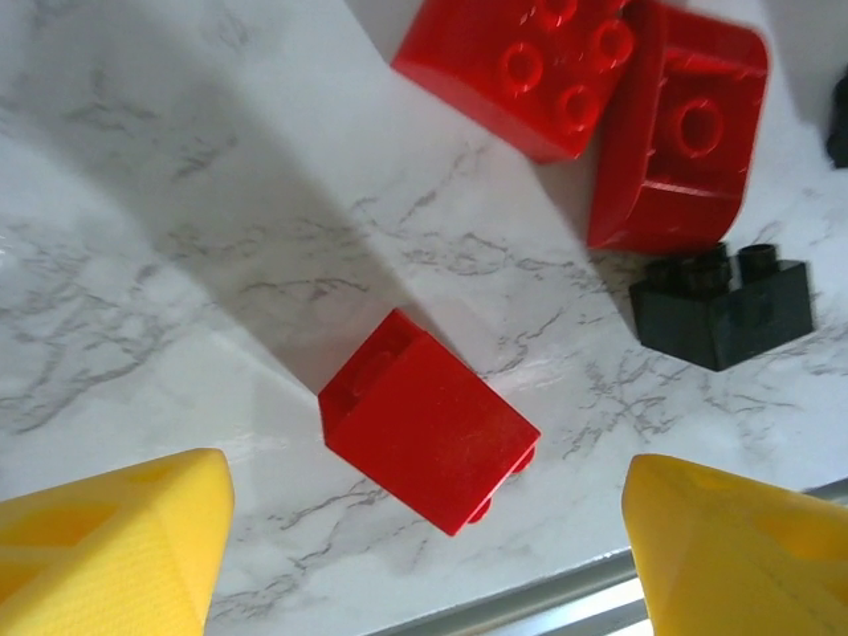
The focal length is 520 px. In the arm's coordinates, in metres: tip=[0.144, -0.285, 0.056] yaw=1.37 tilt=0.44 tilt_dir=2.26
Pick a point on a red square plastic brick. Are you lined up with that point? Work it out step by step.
Red square plastic brick: pixel (411, 416)
Spot straight below the gripper: (407, 443)
Gap right in the image ≈ 0.001 m
Gap up in the image ≈ 0.006 m
Image right, in the arm's axes = (cos(yaw), sin(yaw)) = (cos(1.37), sin(1.37)) = (0.199, 0.980)
Image up, in the arm's axes = (-sin(yaw), cos(yaw)) = (-0.980, 0.199)
Move = gap right · image right + gap up · image up = 0.001 · (0.199, 0.980) + 0.006 · (-0.980, 0.199) = (-0.006, 0.002) m
Goal = tip + move = (0.144, -0.285) + (-0.006, 0.002) = (0.138, -0.283) m
Distance to move = √((-0.006)² + 0.002²) = 0.006 m
Lined up (within 0.02 m)? 0.006 < 0.02, so yes
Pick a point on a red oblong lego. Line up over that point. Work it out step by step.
Red oblong lego: pixel (684, 109)
Spot straight below the gripper: (407, 443)
Gap right in the image ≈ 0.071 m
Gap up in the image ≈ 0.074 m
Image right, in the arm's axes = (cos(yaw), sin(yaw)) = (cos(1.37), sin(1.37)) = (0.199, 0.980)
Image up, in the arm's axes = (-sin(yaw), cos(yaw)) = (-0.980, 0.199)
Move = gap right · image right + gap up · image up = 0.071 · (0.199, 0.980) + 0.074 · (-0.980, 0.199) = (-0.058, 0.084) m
Goal = tip + move = (0.144, -0.285) + (-0.058, 0.084) = (0.086, -0.201) m
Distance to move = √((-0.058)² + 0.084²) = 0.102 m
Already lined up (within 0.02 m)? 0.102 ≥ 0.02, so no
